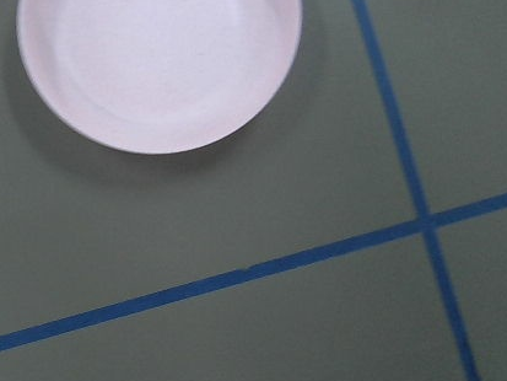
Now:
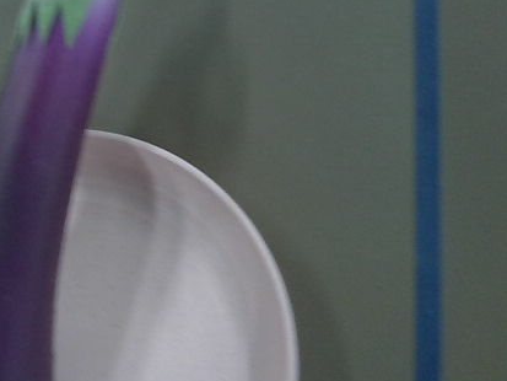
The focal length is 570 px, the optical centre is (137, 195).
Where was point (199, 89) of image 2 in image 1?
out of view
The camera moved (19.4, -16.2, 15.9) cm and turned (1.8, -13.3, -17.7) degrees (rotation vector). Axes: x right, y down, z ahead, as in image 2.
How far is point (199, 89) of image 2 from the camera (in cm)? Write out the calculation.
In image 1: out of view, so can't triangulate
Depth by eye ≈ 27.8 cm
